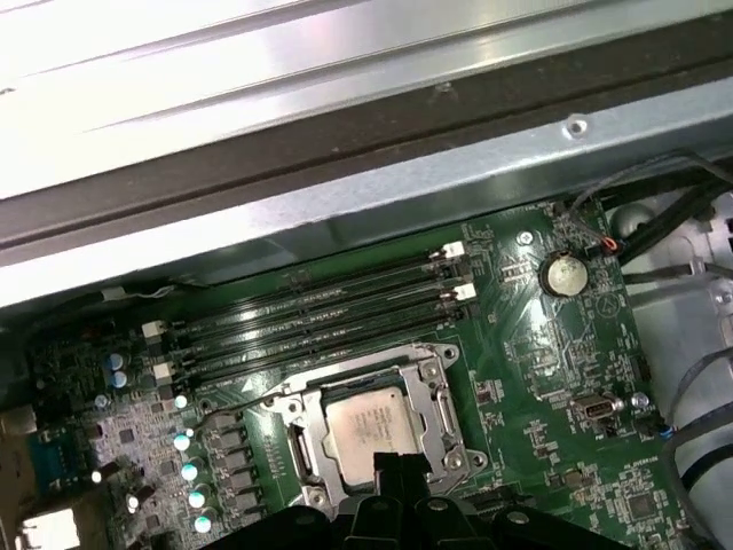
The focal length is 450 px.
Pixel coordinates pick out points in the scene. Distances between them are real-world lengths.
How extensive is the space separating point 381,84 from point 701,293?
212mm

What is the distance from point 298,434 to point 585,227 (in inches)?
6.81

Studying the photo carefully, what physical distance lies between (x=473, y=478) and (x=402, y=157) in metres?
0.20

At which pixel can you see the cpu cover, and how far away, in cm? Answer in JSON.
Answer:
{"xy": [306, 450], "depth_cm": 22.3}

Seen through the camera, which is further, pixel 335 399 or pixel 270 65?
pixel 270 65

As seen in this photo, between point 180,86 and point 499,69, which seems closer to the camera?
point 499,69

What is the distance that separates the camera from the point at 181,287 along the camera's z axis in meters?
0.22

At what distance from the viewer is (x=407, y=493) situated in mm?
122

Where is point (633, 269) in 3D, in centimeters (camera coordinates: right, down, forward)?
(14.7, -0.6, 24.6)

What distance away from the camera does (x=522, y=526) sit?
100 mm

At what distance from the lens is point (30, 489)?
21.0 centimetres

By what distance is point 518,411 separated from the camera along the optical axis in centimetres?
22.8

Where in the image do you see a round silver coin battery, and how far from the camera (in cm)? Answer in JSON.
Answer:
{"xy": [561, 272], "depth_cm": 22.5}

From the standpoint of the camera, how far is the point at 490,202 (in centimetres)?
20.1

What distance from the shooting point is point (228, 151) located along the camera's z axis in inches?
3.15

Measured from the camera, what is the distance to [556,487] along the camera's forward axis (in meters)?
0.23

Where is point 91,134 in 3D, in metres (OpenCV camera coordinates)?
(-0.159, -0.085, 0.258)

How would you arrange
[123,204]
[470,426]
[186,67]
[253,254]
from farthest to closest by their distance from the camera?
[186,67]
[470,426]
[253,254]
[123,204]

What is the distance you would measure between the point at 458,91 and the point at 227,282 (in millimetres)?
176
